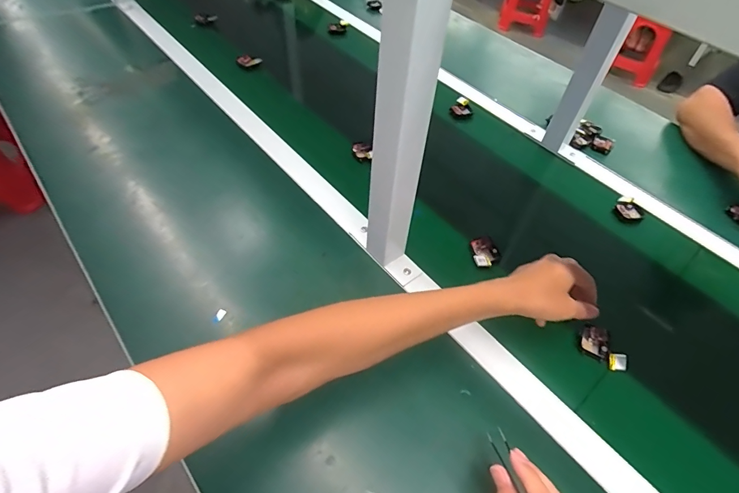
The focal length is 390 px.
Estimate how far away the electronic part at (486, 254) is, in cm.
57.0
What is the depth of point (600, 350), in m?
0.484
